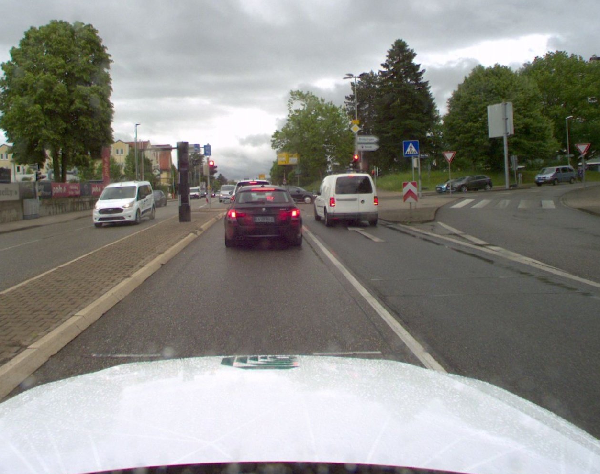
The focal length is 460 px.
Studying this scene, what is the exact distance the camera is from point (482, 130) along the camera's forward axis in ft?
185

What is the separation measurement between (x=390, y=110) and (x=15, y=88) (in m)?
48.3

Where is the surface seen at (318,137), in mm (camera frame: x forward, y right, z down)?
(56828, 2205, -12132)

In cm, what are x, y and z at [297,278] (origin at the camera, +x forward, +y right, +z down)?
(748, -6, 62)

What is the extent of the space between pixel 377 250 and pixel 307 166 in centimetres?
6062

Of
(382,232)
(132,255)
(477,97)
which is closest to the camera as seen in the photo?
(132,255)

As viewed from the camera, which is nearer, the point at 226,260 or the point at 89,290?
the point at 89,290

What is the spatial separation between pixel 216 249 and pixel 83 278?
13.3 ft

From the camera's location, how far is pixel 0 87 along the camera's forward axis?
1495 inches

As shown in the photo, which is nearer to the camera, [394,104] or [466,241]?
[466,241]

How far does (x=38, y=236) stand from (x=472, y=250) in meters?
14.2

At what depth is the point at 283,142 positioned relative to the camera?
62463mm

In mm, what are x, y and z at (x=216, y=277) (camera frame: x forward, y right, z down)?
(7639, -1401, 638)

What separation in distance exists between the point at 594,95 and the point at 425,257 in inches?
2842

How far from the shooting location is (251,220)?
33.6 ft

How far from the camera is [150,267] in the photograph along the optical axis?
7975mm

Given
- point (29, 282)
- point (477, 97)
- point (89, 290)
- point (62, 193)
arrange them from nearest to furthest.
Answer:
point (89, 290)
point (29, 282)
point (62, 193)
point (477, 97)

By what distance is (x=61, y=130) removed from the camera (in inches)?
1508

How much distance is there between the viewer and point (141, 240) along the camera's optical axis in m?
11.6

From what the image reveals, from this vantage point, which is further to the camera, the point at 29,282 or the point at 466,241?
the point at 466,241

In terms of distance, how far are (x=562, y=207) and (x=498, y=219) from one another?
22.5 feet

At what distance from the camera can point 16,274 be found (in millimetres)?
8126

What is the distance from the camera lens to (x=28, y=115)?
1408 inches
